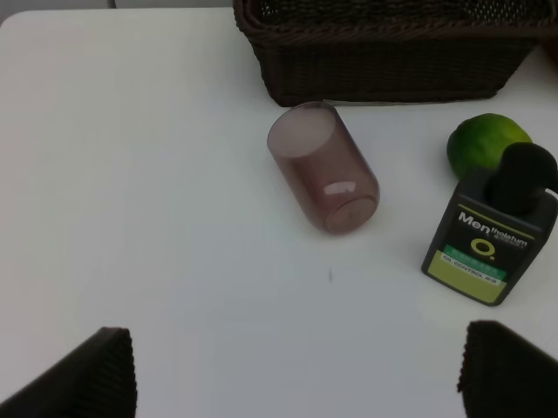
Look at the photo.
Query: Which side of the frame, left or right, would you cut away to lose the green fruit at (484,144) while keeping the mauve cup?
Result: right
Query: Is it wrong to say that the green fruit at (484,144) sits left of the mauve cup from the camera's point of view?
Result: yes
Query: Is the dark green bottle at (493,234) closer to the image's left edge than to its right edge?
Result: no
